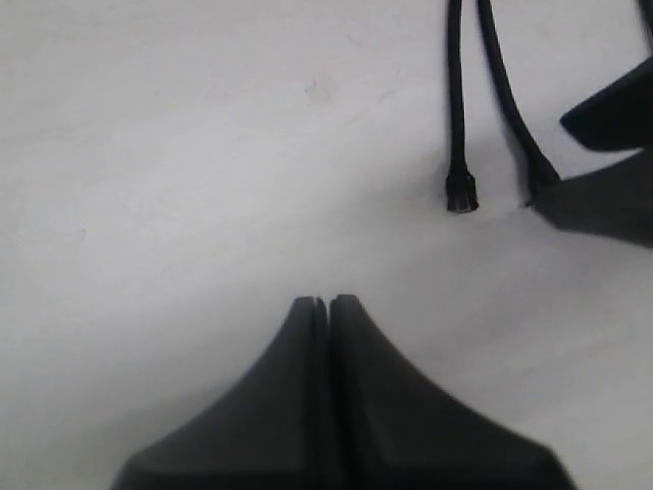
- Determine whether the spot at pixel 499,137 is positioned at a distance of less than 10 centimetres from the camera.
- No.
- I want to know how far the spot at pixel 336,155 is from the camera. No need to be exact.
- Looks like 26 centimetres.
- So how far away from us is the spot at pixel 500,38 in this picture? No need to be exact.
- 28 centimetres from the camera.
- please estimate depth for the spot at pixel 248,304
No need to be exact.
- 25 centimetres from the camera.
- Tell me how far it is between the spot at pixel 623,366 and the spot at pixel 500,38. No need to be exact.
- Close to 19 centimetres.
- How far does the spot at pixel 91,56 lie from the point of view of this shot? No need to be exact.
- I'd say 25 centimetres.
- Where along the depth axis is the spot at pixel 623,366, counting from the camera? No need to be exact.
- I'd estimate 28 centimetres.
